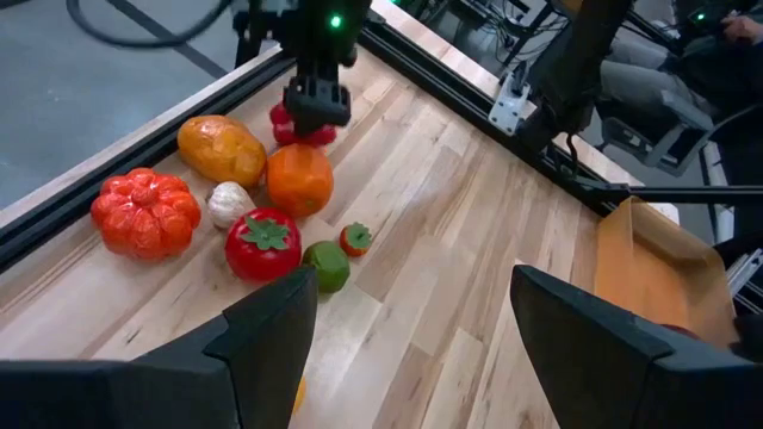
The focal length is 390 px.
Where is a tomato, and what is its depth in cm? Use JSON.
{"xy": [264, 244], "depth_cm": 32.7}
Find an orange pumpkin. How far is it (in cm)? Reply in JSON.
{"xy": [301, 176], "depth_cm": 37.8}
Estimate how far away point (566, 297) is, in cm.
8.3
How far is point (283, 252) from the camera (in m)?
0.335
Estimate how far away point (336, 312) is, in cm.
38.9
